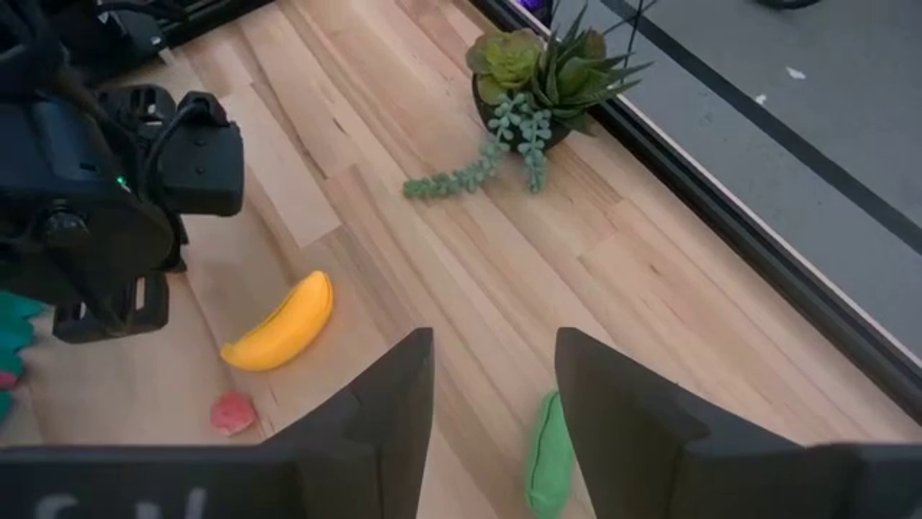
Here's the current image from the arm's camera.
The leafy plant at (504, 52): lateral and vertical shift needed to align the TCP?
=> Right: 2.8 cm, up: 8.2 cm.
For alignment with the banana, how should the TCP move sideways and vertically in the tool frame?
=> Left: 14.3 cm, down: 11.8 cm.
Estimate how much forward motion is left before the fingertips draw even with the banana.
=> Approx. 19.8 cm.
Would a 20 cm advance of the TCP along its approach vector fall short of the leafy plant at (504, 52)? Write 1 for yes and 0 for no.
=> 1
